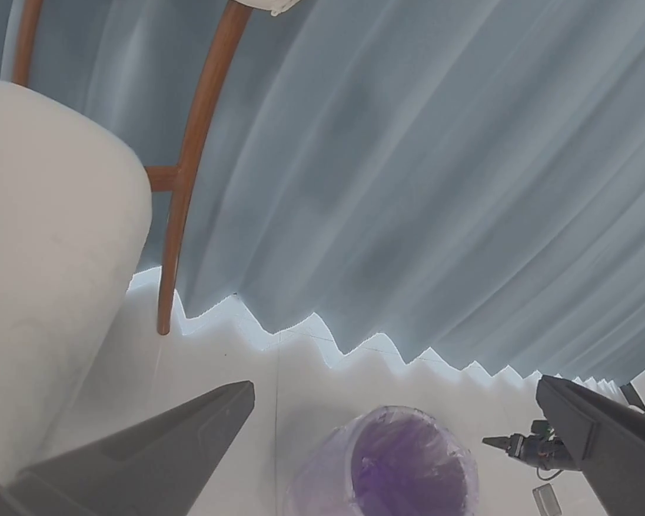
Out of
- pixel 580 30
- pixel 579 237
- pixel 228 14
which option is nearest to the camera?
pixel 228 14

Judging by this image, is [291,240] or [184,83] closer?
[184,83]

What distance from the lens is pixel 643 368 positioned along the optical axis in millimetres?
1172

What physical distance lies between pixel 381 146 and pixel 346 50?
14.7 centimetres

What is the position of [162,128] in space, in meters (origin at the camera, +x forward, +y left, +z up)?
(0.426, 0.251, 0.189)

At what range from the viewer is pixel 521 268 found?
1.964 ft

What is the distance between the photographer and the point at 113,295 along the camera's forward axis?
7.74 inches

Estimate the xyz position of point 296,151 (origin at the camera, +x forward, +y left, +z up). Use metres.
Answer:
(0.471, 0.044, 0.167)

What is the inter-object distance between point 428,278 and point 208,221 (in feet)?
1.504

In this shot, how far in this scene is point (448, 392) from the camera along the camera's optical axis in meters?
0.866

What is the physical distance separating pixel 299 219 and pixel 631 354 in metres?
1.728

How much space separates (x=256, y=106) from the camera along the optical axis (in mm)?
380

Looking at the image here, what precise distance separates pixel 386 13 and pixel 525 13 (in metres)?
0.226

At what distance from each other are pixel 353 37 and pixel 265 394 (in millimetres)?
673

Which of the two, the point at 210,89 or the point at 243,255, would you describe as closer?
the point at 210,89

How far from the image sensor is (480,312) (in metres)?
0.726

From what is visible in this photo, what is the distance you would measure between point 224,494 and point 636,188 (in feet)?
3.437

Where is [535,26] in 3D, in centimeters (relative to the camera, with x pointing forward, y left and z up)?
(32.6, -32.3, 37.5)

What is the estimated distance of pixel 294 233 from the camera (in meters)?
0.571

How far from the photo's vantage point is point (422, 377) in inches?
34.48

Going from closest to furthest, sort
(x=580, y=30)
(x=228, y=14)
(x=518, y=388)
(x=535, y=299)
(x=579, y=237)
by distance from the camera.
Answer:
1. (x=228, y=14)
2. (x=580, y=30)
3. (x=579, y=237)
4. (x=535, y=299)
5. (x=518, y=388)

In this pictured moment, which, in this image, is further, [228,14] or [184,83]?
[184,83]

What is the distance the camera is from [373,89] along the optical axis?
15.71 inches
